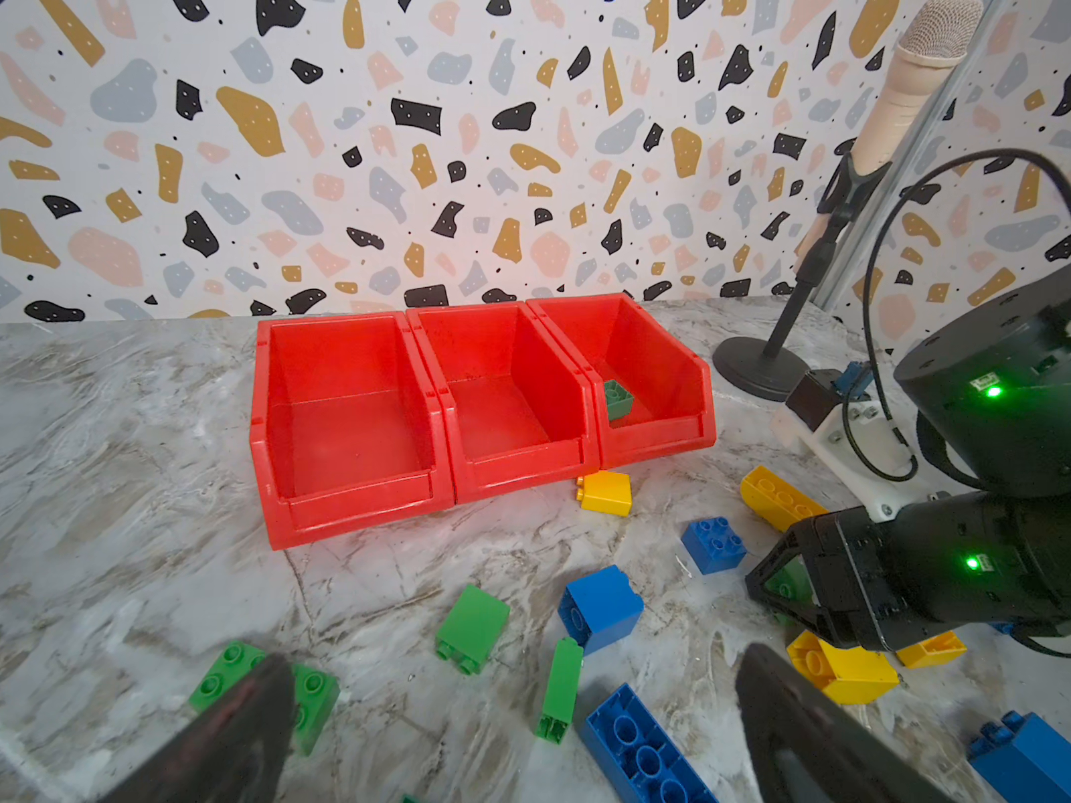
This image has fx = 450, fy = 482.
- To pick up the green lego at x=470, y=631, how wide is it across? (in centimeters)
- Maybe 3 cm.
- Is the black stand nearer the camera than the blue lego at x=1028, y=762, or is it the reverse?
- The blue lego is nearer the lens.
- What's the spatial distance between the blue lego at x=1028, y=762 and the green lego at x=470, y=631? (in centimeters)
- It comes to 30 cm.
